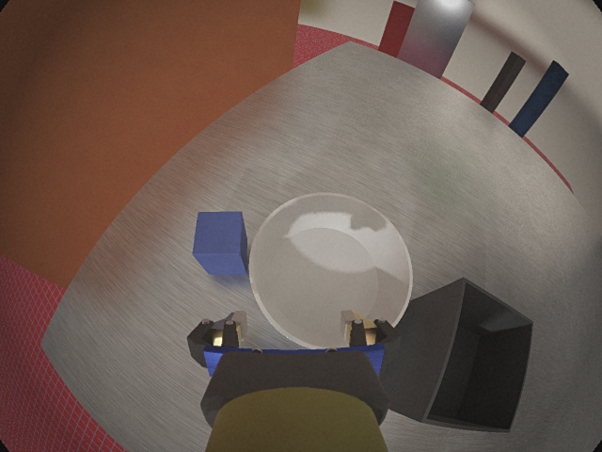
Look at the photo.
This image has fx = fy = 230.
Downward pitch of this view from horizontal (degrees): 60
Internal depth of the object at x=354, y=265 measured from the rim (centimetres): 4.3
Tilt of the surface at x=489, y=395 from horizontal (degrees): 90
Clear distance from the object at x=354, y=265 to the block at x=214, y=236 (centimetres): 0.7
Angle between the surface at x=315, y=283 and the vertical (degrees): 90
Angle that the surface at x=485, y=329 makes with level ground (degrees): 90
